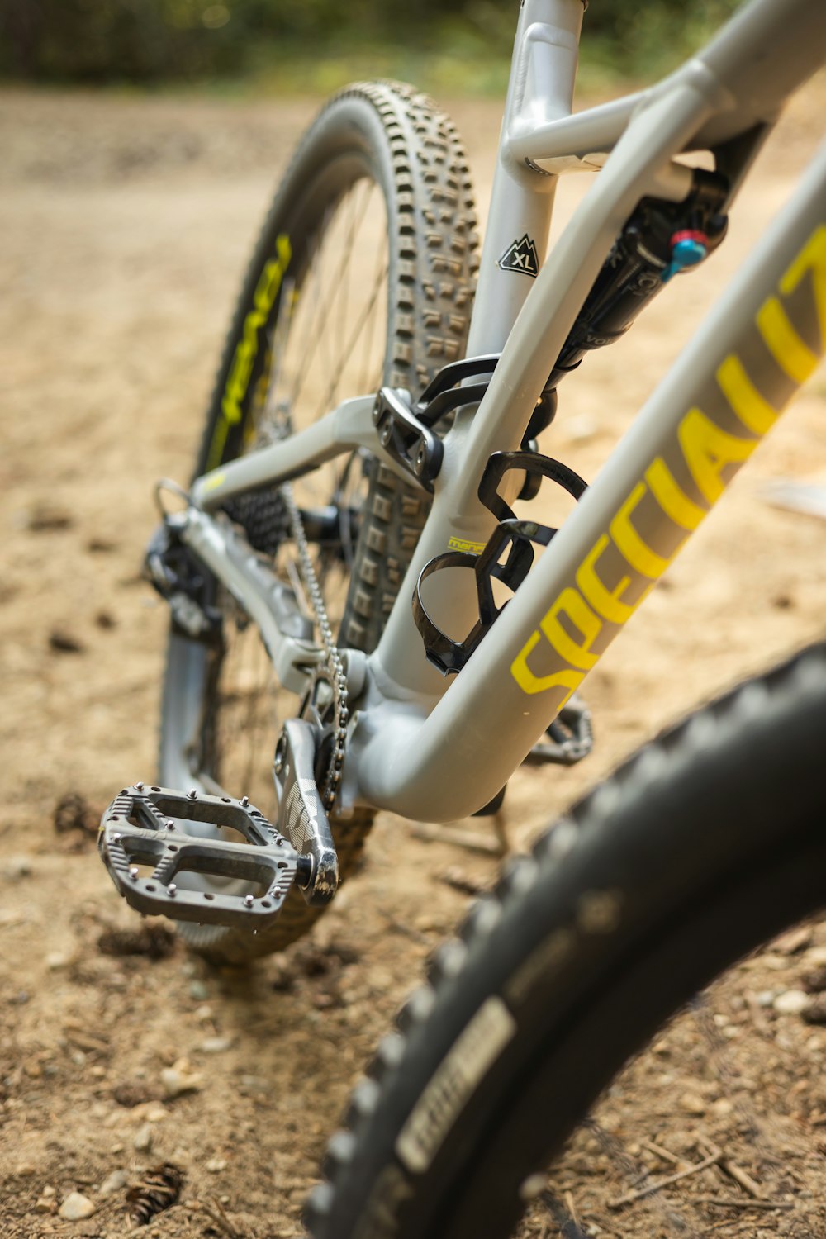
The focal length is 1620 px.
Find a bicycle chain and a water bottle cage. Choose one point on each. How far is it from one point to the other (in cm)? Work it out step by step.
Bicycle chain: pixel (329, 653), depth ≈ 108.1 cm
Water bottle cage: pixel (494, 555), depth ≈ 96.7 cm
Difference across the image ≈ 12.1 cm
Depth difference = 108.1 − 96.7 = 11.4 cm
Total distance = √(difference across the image² + depth difference²) = √(12.1² + 11.4²) = 16.6 cm
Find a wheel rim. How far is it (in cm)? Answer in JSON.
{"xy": [290, 401], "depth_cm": 141.5}
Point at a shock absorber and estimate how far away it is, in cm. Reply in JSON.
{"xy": [639, 272], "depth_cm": 87.8}
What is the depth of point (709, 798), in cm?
69.6
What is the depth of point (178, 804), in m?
1.01
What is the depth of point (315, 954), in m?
1.34
